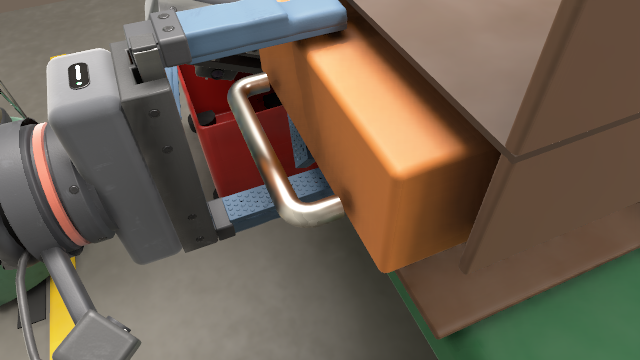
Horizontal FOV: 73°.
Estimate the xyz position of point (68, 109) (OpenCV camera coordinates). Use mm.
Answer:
(-96, -27, 167)

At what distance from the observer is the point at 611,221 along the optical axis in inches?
10.60

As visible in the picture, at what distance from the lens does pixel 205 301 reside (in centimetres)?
103.3

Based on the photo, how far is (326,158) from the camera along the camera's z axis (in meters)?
0.220

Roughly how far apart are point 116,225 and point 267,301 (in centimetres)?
85.7

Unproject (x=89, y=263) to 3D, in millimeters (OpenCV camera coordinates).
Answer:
(-588, 213, 1113)

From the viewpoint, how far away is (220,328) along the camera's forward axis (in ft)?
3.240

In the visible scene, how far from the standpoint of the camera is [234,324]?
993 mm

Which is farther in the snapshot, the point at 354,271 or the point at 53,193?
the point at 354,271

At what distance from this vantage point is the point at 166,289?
1057 mm

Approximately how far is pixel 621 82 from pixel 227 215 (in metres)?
0.215

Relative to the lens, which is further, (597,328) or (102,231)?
(597,328)

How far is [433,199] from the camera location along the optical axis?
0.543 ft

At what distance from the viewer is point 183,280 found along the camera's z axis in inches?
42.21

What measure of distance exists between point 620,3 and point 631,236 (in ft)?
0.707

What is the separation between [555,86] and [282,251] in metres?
1.042

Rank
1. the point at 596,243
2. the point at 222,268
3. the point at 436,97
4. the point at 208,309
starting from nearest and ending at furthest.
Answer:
the point at 436,97
the point at 596,243
the point at 208,309
the point at 222,268

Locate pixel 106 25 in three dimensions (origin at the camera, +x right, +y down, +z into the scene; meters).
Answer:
(-0.949, -0.687, 1.938)

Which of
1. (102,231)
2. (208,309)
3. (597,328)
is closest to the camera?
(102,231)

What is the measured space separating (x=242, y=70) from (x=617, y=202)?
0.262 metres

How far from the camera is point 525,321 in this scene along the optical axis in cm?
23.8

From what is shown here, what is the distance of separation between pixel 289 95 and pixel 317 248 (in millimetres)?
900
